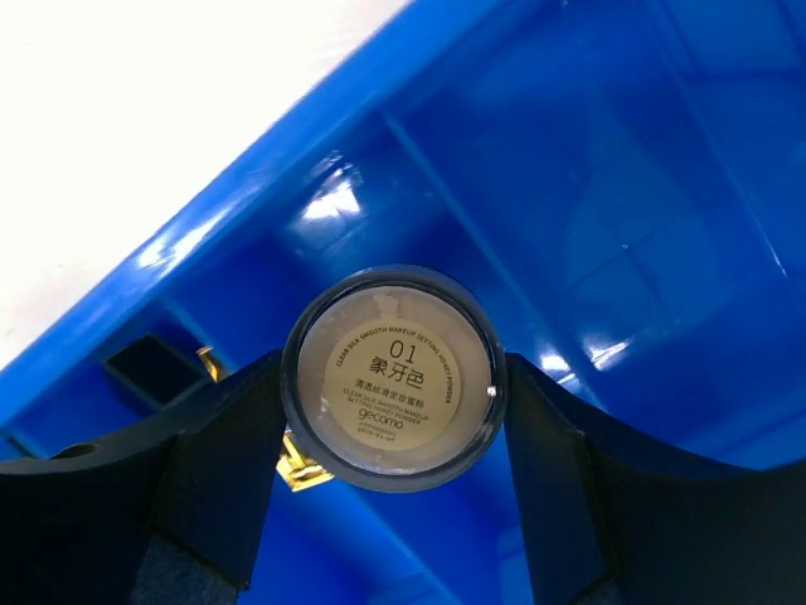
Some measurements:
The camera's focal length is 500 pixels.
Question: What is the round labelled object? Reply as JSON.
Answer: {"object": "container of makeup setting powder"}

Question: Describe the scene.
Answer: Two dark gripper fingers hold a round container of makeup setting powder, with its label facing the camera. Below it is a blue plastic bin with raised lines on its surface, and something black and gold is partly hidden at the lower left. A white surface is visible beyond the bin's edge.

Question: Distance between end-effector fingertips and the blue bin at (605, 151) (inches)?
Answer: Approximately 4.1 in.

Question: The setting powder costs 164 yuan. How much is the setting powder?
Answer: 164 yuan

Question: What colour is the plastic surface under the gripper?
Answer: Blue

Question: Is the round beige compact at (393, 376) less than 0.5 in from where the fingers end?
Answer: Nope.

